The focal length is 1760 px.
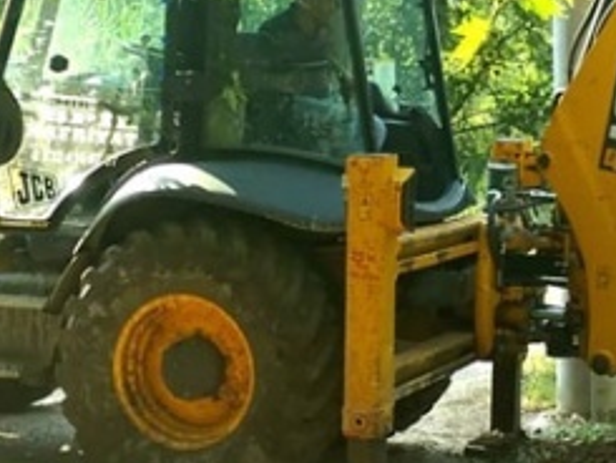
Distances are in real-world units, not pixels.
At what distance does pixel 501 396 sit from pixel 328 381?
4.26ft

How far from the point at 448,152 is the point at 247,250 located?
63.4 inches

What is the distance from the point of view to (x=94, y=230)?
256 inches

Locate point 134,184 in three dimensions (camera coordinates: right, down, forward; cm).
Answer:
(-63, -17, 645)

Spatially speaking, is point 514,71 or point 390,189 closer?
point 390,189

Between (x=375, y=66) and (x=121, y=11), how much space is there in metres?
1.05

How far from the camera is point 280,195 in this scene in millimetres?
6298

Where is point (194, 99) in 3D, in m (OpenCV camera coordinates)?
(-0.42, -0.50, 6.62)

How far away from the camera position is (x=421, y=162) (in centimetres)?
744

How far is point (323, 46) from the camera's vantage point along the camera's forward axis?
21.8 ft

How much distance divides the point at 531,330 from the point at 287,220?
3.80 feet

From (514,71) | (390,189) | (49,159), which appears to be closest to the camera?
(390,189)

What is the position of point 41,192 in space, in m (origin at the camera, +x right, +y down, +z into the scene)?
(-1.05, -0.15, 7.01)

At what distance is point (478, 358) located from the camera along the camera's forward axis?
672 centimetres

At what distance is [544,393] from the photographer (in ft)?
29.4

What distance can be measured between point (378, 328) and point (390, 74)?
5.58ft

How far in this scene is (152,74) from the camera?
675cm

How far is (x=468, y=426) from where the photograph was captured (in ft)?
27.0

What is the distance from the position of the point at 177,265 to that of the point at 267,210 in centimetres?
40

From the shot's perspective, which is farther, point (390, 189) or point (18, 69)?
point (18, 69)

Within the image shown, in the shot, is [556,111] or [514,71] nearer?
[556,111]

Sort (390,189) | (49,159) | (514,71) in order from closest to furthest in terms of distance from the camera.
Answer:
(390,189)
(49,159)
(514,71)

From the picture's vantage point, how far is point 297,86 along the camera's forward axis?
6.64 m
